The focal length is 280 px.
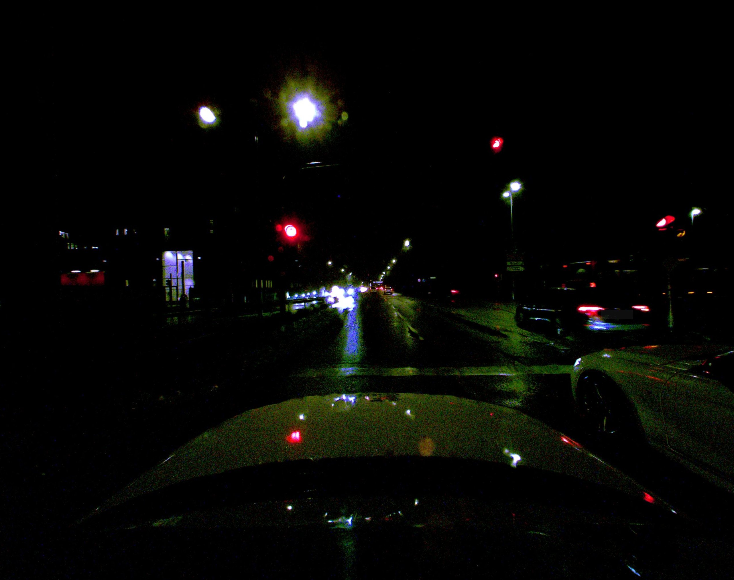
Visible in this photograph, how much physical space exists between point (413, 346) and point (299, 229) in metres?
5.00

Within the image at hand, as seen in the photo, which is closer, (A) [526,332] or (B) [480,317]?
(A) [526,332]

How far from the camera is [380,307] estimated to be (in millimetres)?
21407

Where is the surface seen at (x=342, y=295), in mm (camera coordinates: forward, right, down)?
(50209, -4426, 913)

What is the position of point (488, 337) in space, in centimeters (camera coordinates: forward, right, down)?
(839, 372, 142)

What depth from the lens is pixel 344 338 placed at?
347 inches

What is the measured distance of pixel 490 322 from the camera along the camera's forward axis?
11604 millimetres

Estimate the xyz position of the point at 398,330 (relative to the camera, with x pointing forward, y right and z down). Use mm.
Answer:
(10017, 1132, 1457)

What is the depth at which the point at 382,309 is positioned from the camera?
18.9m

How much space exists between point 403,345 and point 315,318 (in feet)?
19.2

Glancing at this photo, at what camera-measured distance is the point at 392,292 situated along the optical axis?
6140cm

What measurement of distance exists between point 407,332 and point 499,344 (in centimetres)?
308

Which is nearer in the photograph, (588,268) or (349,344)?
(349,344)

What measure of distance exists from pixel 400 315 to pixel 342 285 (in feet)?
90.9

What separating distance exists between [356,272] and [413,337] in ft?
112

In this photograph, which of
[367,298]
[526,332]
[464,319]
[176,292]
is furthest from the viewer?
[367,298]

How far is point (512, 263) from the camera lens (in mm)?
25325

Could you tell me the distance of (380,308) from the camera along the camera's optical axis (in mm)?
20350

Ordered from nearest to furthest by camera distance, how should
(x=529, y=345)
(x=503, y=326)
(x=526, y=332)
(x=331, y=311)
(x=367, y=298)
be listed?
(x=529, y=345) → (x=526, y=332) → (x=503, y=326) → (x=331, y=311) → (x=367, y=298)

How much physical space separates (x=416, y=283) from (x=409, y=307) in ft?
108

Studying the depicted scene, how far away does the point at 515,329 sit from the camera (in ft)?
31.5

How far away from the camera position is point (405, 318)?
1357cm

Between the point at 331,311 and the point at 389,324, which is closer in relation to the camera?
the point at 389,324
